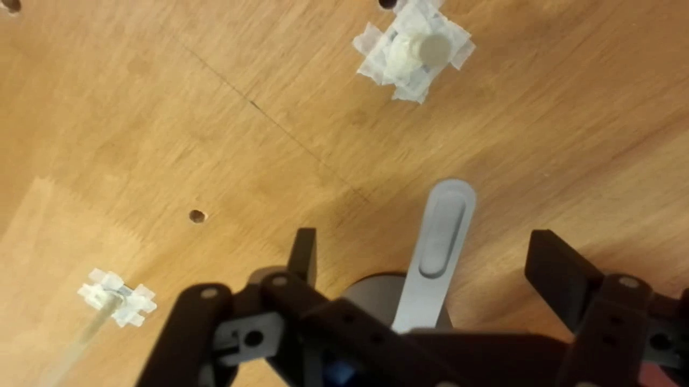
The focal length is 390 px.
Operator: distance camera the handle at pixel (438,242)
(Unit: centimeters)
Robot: 16.5 cm
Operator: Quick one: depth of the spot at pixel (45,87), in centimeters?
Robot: 20.4 cm
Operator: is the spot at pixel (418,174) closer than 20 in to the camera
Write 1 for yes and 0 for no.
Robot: 1
